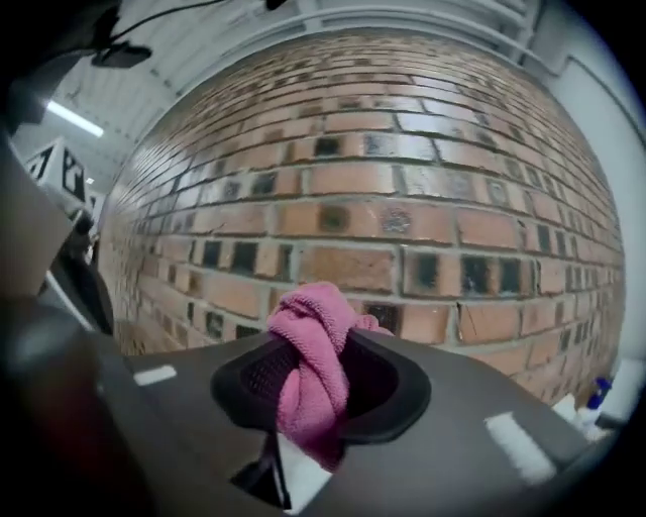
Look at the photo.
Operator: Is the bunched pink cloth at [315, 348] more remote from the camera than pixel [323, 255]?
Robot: no
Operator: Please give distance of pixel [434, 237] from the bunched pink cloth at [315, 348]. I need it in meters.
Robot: 0.174 m
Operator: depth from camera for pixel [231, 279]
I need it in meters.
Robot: 0.212 m
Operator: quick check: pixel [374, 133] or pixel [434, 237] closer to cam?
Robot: pixel [434, 237]
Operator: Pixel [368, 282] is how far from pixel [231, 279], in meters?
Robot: 0.197 m
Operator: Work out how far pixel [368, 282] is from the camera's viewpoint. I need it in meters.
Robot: 0.168 m
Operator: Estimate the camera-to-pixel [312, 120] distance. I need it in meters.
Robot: 0.223 m
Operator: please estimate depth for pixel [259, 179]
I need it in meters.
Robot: 0.225 m
